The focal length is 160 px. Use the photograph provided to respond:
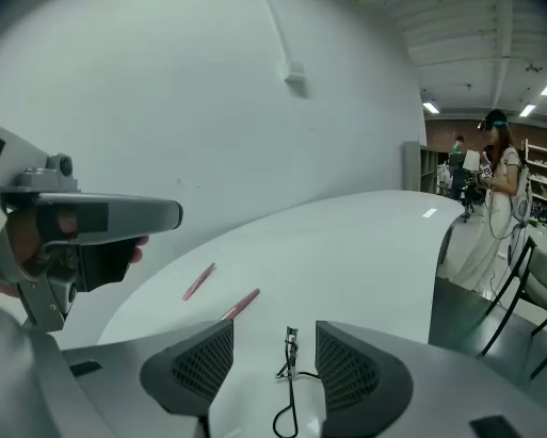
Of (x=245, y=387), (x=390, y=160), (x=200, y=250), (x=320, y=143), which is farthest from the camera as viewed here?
(x=390, y=160)

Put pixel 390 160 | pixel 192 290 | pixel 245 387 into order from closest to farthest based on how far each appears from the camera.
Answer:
pixel 245 387 → pixel 192 290 → pixel 390 160

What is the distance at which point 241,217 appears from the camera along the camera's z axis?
23.55 inches

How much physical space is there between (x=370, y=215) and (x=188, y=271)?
532 mm

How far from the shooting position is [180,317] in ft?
0.688

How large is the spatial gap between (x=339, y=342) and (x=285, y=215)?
53.8cm

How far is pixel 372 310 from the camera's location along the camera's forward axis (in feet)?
0.543

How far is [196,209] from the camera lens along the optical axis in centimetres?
51.9

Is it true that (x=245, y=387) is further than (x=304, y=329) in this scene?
No

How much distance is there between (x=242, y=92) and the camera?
51.7 cm

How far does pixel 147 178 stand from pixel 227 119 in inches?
12.80

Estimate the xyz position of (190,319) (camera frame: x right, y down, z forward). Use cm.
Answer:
(-12.9, 15.1, 20.4)

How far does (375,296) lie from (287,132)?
0.638 meters

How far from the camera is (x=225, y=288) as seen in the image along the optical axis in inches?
10.49

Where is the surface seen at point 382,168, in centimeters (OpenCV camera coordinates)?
(73.6, -35.9, 98.5)

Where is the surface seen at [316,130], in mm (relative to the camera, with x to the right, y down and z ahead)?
(190, -401, 687)

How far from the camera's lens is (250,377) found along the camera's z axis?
116 millimetres

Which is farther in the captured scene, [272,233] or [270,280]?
[272,233]

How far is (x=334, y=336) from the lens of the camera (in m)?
0.075

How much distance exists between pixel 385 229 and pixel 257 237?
0.342 meters

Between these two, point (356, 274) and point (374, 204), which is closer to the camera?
point (356, 274)

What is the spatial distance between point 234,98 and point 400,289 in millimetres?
696

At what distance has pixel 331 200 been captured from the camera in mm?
701
